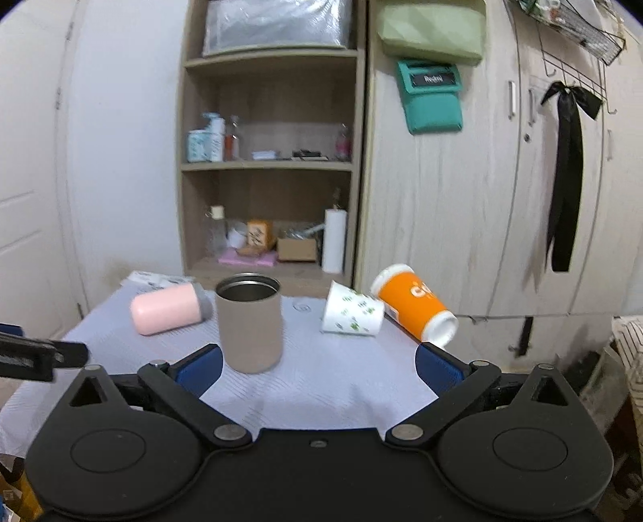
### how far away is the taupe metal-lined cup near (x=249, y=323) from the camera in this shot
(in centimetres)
30.6 centimetres

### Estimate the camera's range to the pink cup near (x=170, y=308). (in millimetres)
387 millimetres

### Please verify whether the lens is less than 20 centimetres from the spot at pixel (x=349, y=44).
No

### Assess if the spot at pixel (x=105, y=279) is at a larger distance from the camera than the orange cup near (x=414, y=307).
Yes

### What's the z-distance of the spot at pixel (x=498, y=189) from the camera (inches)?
24.0 inches

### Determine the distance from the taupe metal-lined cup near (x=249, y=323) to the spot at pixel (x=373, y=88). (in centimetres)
56.8 centimetres

